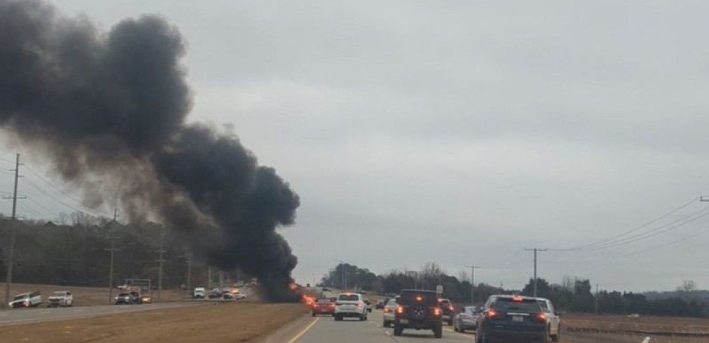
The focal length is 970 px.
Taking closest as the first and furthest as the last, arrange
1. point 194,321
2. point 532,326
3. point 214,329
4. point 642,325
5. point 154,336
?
1. point 532,326
2. point 154,336
3. point 214,329
4. point 194,321
5. point 642,325

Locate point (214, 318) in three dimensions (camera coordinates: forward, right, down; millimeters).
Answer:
(62250, -9019, 9421)

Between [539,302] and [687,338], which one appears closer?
[539,302]

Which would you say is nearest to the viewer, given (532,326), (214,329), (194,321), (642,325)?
(532,326)

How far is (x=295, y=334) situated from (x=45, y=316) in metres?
24.1

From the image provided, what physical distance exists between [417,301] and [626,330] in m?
28.4

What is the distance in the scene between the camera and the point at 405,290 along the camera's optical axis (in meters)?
45.0

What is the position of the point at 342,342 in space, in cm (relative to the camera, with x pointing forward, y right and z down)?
(3484, -43, 615)

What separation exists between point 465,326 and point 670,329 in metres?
25.0

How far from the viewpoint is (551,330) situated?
39.0m

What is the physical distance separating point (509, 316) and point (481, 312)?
2232mm

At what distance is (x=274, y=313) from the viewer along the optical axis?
2832 inches

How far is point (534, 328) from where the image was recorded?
1210 inches

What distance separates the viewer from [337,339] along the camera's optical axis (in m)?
37.2

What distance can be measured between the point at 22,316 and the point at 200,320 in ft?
35.4

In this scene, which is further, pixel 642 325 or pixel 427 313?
pixel 642 325

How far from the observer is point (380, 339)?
3850 cm

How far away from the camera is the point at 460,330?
2135 inches

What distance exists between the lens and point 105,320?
182 ft

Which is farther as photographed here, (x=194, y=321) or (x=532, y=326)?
(x=194, y=321)

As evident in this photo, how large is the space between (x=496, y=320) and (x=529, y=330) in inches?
43.2

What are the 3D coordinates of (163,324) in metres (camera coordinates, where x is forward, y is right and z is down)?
(51.81, -10.19, 8.16)

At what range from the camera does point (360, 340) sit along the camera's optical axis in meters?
36.7
